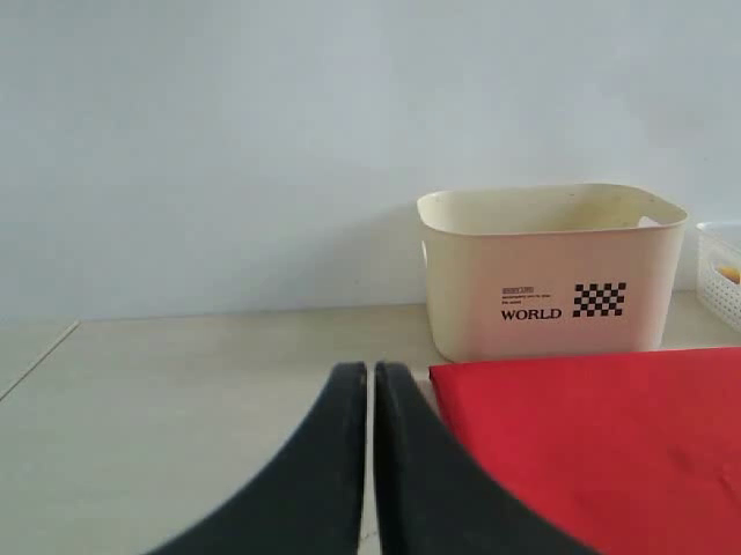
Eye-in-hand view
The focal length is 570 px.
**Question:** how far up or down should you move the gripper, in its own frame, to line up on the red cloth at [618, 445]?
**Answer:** Down 8.3 inches.

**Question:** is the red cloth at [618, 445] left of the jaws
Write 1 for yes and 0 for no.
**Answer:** 0

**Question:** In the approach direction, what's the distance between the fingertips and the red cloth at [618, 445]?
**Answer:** About 9.8 inches.

